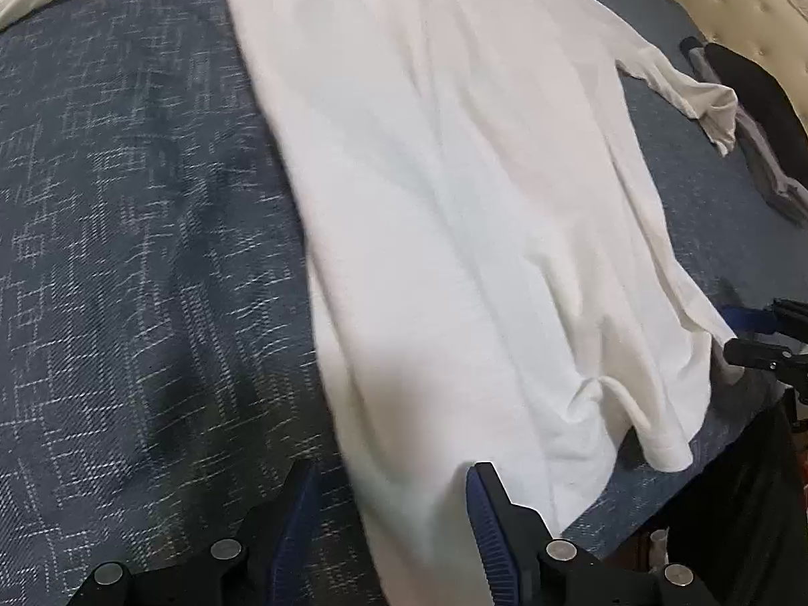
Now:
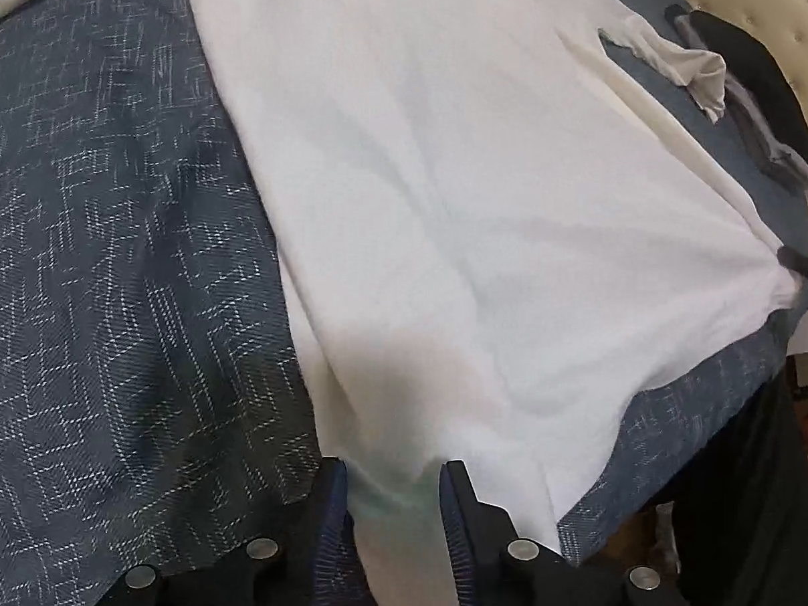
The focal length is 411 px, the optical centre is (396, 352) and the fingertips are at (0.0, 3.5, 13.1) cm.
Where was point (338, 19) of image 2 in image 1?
[371, 38]
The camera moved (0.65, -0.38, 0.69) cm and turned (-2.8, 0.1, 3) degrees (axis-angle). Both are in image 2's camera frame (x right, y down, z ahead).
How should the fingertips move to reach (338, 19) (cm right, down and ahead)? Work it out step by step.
Same point in image 1: (371, 38)
Lens distortion: too large to triangulate
Depth ≈ 16.0 cm
Right of the camera ≈ -3.0 cm
Down from the camera ≈ -17.4 cm
Offset = (right, down, depth) − fingertips = (-3.0, -17.4, 16.0) − (0.0, 3.5, 13.1) = (-3.0, -20.9, 2.9) cm
If I closed now, would that point be between the fingertips? no
